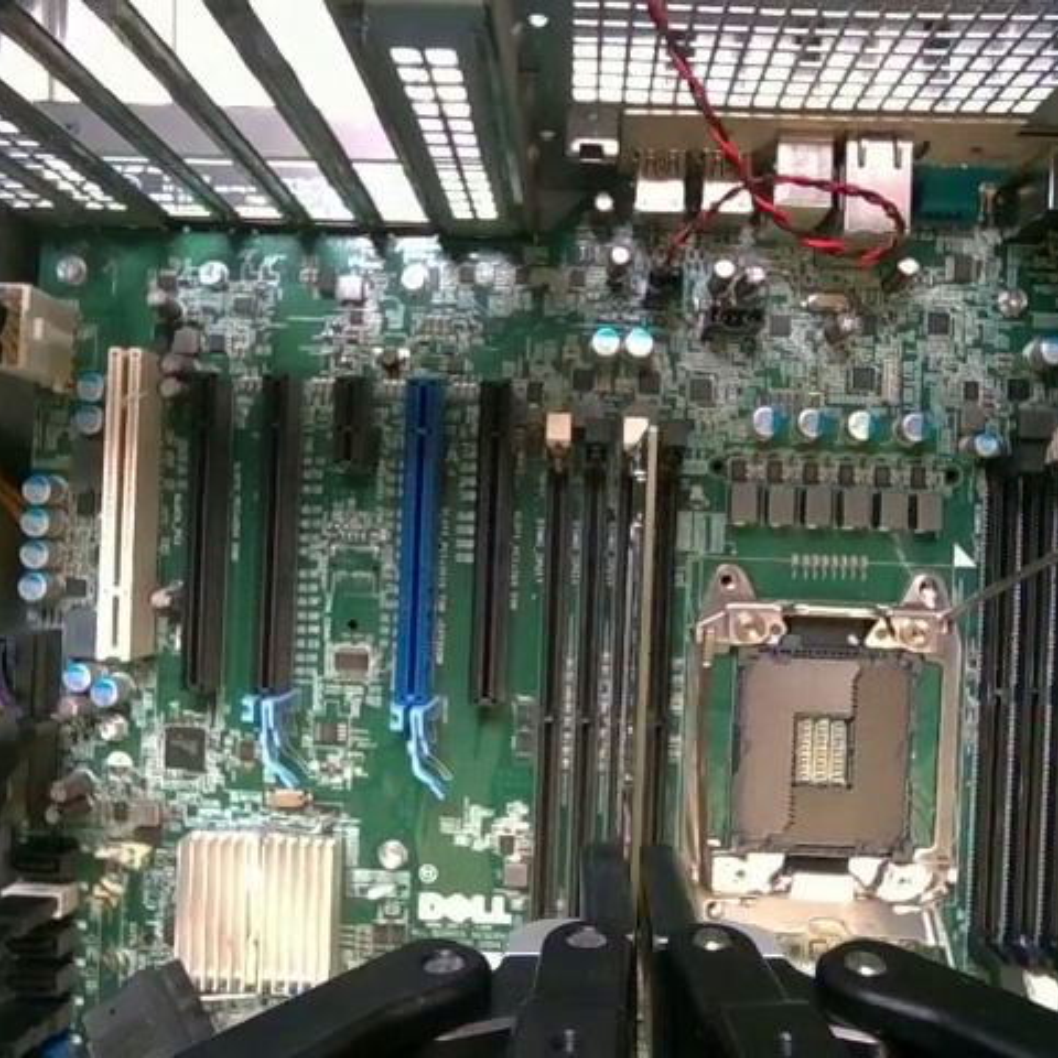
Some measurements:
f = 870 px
How wide is the square processor socket at <823, 717> where the fingers would close on it? No need to be exact.
Answer:
approximately 48 mm
Checking: how far is the square processor socket at <823, 717> from the motherboard at <452, 567>? No need to be exact.
Answer:
approximately 114 mm
